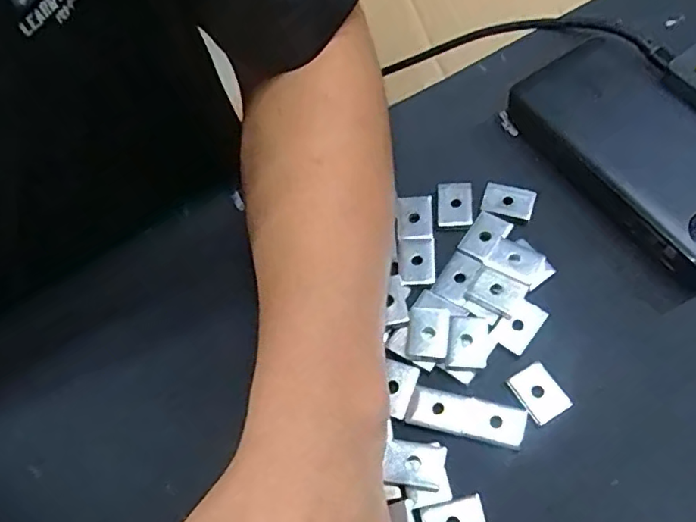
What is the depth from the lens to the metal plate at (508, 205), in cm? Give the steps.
Edges: (482, 196), (534, 209)
Actual size parallel to the image plane ≈ 3.0 cm
Apparent size = √((534 - 482)² + (209 - 196)²) = 54 px
Focal length ≈ 560 px
Distance = focal length × actual size / apparent size = 560 × 3.0 / 54 = 31.1 cm
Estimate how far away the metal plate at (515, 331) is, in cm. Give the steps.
Edges: (534, 304), (502, 348)
Actual size parallel to the image plane ≈ 2.7 cm
Apparent size = √((534 - 502)² + (348 - 304)²) = 54 px
Distance = focal length × actual size / apparent size = 560 × 2.7 / 54 = 28.0 cm
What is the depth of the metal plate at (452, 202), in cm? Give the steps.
Edges: (454, 182), (454, 228)
Actual size parallel to the image plane ≈ 2.6 cm
Apparent size = 228 - 182 = 46 px
Distance = focal length × actual size / apparent size = 560 × 2.6 / 46 = 31.7 cm
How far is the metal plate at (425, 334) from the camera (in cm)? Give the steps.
Edges: (428, 306), (428, 361)
Actual size parallel to the image plane ≈ 2.8 cm
Apparent size = 361 - 306 = 55 px
Distance = focal length × actual size / apparent size = 560 × 2.8 / 55 = 28.5 cm
